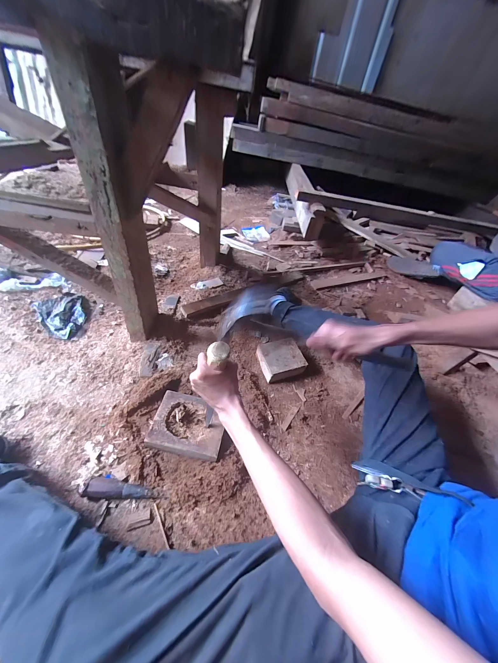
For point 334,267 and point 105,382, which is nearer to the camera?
point 105,382

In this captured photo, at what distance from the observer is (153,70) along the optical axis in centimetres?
40.5

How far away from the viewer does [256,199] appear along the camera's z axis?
208.1 cm

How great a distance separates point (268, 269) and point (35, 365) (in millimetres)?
1031

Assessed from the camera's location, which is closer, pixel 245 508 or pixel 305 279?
pixel 245 508

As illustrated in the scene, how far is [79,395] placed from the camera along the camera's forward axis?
0.67 meters

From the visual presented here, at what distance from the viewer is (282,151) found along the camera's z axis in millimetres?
1998

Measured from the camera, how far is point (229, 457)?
1.904 ft

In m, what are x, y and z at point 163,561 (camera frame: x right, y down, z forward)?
(-0.119, 0.322, 0.328)

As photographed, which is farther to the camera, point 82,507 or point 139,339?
point 139,339

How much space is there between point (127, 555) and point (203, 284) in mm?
904

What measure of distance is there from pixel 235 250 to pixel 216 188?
451 millimetres

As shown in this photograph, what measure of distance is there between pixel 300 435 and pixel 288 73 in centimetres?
235.0

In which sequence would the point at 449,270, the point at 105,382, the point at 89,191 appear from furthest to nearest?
the point at 449,270
the point at 105,382
the point at 89,191

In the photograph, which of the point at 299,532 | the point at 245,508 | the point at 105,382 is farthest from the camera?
the point at 105,382

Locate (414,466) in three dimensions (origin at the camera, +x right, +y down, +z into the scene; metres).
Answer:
(0.304, 0.249, 0.432)

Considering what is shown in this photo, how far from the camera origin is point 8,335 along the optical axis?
0.77 m

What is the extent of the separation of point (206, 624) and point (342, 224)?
1.91m

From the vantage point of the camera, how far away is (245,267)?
124.6 centimetres

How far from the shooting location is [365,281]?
1281 mm

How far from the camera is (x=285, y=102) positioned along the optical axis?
178.0 cm

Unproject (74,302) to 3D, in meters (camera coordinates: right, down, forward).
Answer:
(-0.658, -0.111, 0.887)

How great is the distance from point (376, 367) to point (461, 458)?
1.310ft
